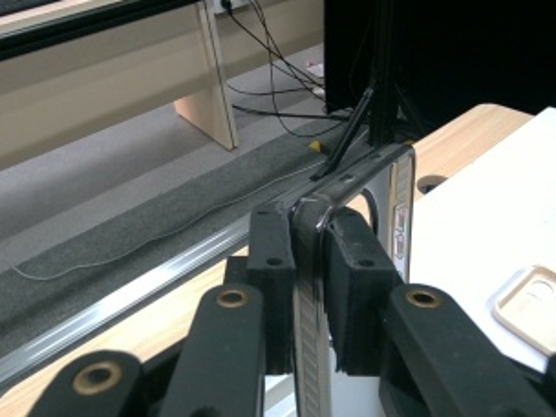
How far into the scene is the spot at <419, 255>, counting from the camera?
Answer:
Around 42 cm
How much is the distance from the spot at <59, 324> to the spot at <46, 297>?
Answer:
Around 14 cm
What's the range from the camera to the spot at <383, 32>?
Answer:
Around 139 cm
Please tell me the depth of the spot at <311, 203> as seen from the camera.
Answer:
Around 10 cm
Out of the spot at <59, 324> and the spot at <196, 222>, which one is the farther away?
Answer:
The spot at <196, 222>
